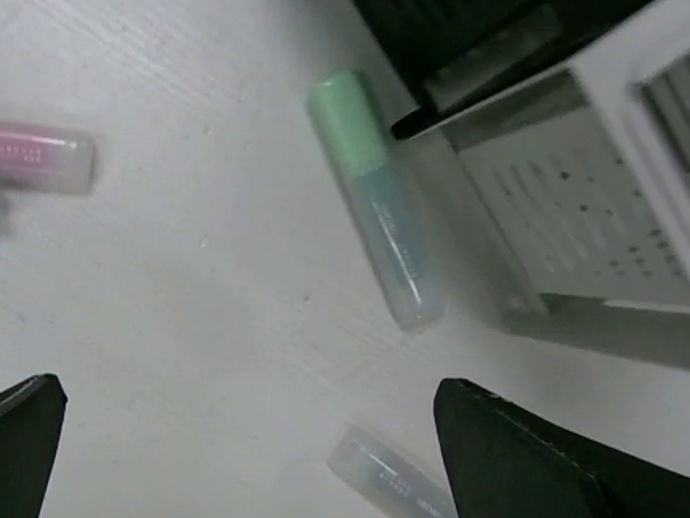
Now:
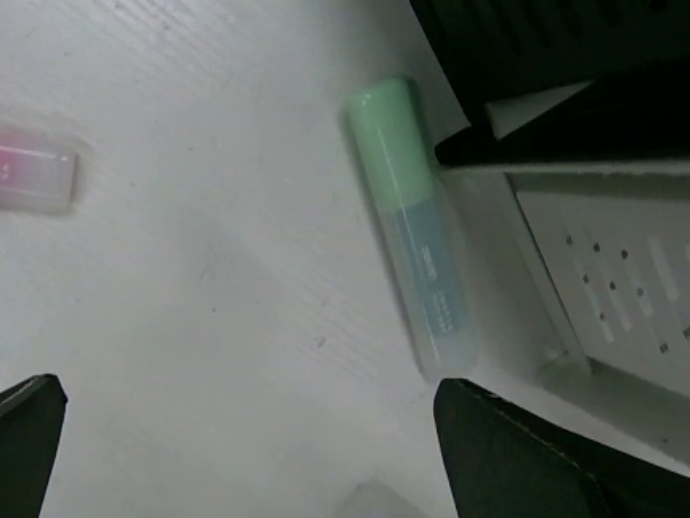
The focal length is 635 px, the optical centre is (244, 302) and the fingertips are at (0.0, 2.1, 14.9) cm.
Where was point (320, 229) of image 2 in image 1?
[297, 198]
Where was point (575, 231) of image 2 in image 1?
[511, 184]
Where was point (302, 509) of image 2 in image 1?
[299, 448]
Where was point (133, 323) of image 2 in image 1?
[145, 283]
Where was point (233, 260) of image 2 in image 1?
[227, 227]
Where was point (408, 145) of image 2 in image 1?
[363, 122]
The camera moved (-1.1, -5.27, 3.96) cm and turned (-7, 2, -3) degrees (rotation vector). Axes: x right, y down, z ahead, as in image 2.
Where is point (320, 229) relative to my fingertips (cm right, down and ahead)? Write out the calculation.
Same point in image 1: (297, 198)
Lens distortion: small
Without the rotation = (297, 198) rotated by (7, -2, 3) degrees = (283, 119)
Parallax in y = 119 - 229 = -110 px
Pixels from centre = 119 - 302 = -183 px
Depth = (focal length * move down - pixels from centre * move ahead) / parallax = (635 * (-5.27) - (-183) * 3.96) / (-110) = (-3346.45 - (-724.68)) / (-110) = -2621.77 / (-110) = 23.8 cm
Right of the camera = (x - centre x) * depth / focal length = (320 - 244) * 23.8 / 635 = 2.8 cm
Down from the camera = (y - centre y) * depth / focal length = (229 - 302) * 23.8 / 635 = -2.7 cm
From the fingertips = (right, down, depth) - fingertips = (2.8, -2.7, 23.8) - (0.0, 2.1, 14.9) = (2.8, -4.8, 8.9) cm
Between the fingers? no
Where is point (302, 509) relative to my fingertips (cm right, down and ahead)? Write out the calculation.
Same point in image 1: (299, 448)
Lens distortion: small
Without the rotation = (299, 448) rotated by (7, -2, 3) degrees = (270, 370)
Parallax in y = 370 - 509 = -139 px
Pixels from centre = 370 - 302 = 68 px
Depth = (focal length * move down - pixels from centre * move ahead) / parallax = (635 * (-5.27) - 68 * 3.96) / (-139) = (-3346.45 - 269.28) / (-139) = -3615.73 / (-139) = 26.0 cm
Right of the camera = (x - centre x) * depth / focal length = (302 - 244) * 26.0 / 635 = 2.4 cm
Down from the camera = (y - centre y) * depth / focal length = (509 - 302) * 26.0 / 635 = 8.5 cm
From the fingertips = (right, down, depth) - fingertips = (2.4, 8.5, 26.0) - (0.0, 2.1, 14.9) = (2.4, 6.4, 11.1) cm
Between the fingers? no
